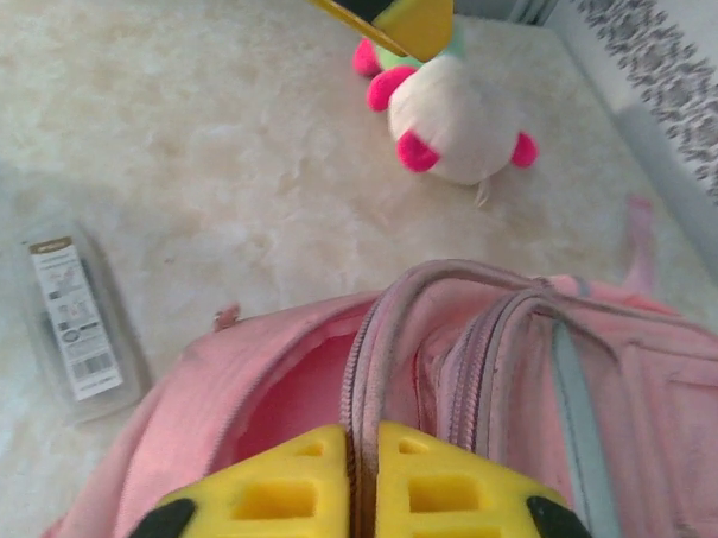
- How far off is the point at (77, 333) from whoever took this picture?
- 27.2 cm.
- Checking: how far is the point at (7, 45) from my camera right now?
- 39.8 cm.
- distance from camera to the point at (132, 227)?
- 33.5 cm.
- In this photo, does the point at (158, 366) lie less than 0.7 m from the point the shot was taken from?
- Yep.
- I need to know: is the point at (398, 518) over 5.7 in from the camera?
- Nope.
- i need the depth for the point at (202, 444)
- 16.3 cm.
